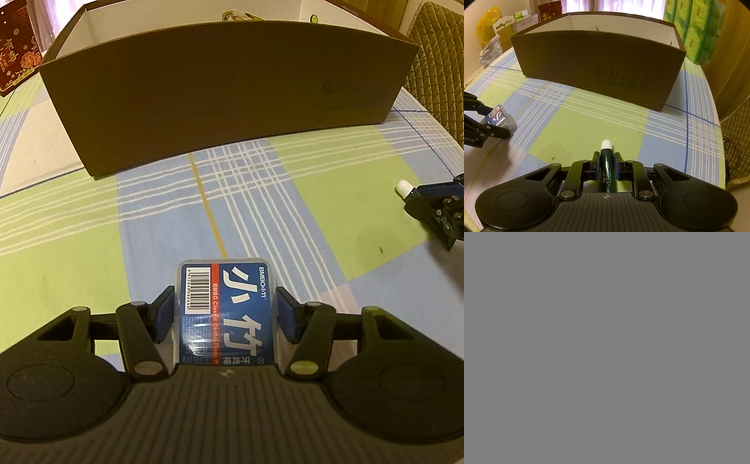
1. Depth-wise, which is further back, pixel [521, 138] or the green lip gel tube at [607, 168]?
Pixel [521, 138]
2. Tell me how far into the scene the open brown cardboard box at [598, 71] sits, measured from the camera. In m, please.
~0.203 m
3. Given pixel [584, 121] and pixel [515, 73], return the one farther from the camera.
Pixel [515, 73]
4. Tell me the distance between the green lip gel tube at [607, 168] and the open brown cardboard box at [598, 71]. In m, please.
~0.150 m
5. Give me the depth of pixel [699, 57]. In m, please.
~0.329 m
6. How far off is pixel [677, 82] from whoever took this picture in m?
~0.279 m
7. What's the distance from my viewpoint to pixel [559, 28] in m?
~0.324 m
